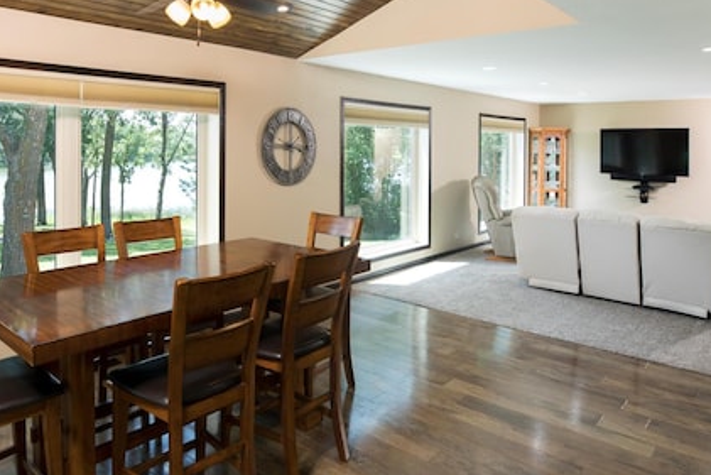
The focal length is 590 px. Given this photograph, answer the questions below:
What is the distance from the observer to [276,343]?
2.63m

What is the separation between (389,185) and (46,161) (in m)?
4.29

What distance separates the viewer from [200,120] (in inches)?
189

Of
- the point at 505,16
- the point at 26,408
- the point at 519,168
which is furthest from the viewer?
the point at 519,168

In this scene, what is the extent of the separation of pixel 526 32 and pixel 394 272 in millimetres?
3348

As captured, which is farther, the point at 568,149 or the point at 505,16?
the point at 568,149

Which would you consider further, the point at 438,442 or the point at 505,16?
the point at 505,16

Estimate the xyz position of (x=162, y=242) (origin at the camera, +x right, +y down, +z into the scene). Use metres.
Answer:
(-1.52, 0.04, 4.54)

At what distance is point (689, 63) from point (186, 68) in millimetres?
4660

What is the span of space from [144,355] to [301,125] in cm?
301

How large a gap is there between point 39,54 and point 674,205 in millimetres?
9220

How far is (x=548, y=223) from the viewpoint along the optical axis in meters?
5.93

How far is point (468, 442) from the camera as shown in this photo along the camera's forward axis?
2.98m

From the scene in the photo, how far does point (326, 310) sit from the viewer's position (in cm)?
261

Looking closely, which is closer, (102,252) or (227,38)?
(102,252)

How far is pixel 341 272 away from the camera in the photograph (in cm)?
266

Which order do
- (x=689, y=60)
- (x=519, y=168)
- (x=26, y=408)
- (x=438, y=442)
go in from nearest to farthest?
(x=26, y=408)
(x=438, y=442)
(x=689, y=60)
(x=519, y=168)

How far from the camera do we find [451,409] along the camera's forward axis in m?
3.34

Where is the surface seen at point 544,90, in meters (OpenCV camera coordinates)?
(2.54, -1.98, 8.14)

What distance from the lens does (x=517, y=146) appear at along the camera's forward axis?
10.2 meters

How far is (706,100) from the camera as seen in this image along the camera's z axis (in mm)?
9129

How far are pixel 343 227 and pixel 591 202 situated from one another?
760 cm

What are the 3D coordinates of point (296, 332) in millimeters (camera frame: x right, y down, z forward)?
(-257, 408, 2521)
